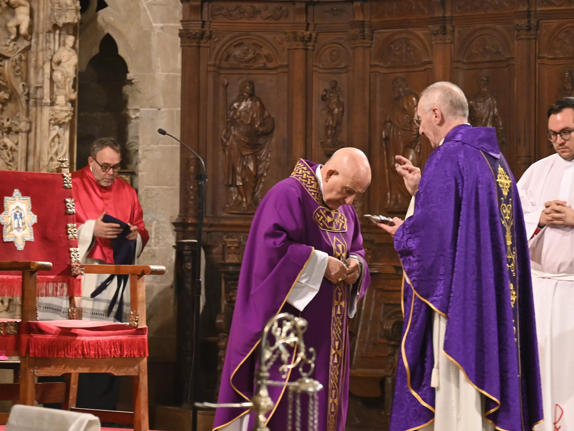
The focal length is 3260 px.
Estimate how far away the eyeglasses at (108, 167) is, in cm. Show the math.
Endpoints: (100, 168), (120, 168)
True size: about 10.9 cm
Size in the image = 120 - 100 = 20 px
Depth = focal length * true size / size in the image = 3260 * 10.9 / 20 = 1776.7 cm
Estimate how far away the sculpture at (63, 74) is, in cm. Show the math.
Endpoints: (66, 35), (66, 106)
True size: about 38.4 cm
Size in the image = 106 - 35 = 71 px
Depth = focal length * true size / size in the image = 3260 * 38.4 / 71 = 1763.2 cm
